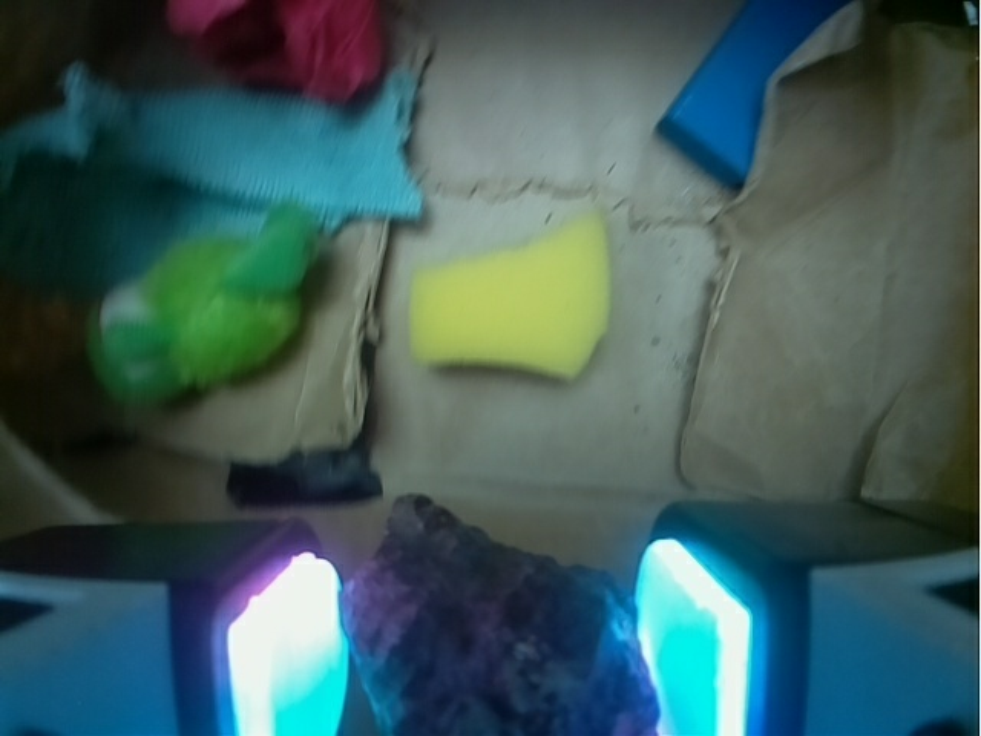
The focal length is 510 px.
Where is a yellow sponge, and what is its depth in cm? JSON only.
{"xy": [526, 307], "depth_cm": 13.5}
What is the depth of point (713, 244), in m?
0.155
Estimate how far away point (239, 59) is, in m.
0.134
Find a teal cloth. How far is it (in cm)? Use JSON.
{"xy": [114, 175], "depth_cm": 14.4}
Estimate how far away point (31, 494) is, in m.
0.164
